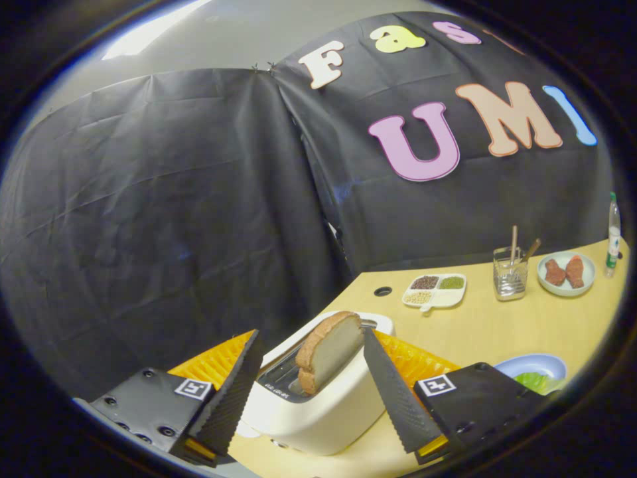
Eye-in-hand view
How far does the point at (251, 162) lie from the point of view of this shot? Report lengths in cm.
77.4 cm
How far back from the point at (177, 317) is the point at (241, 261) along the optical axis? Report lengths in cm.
18.0 cm
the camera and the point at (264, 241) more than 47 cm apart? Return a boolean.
True
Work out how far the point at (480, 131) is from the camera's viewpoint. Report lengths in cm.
50.4 cm
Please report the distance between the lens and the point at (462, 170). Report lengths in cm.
61.7 cm
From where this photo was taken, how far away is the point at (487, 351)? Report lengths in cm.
23.7 cm
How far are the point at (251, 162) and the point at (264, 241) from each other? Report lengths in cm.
35.9 cm
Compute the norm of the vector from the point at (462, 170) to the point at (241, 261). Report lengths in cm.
86.4 cm
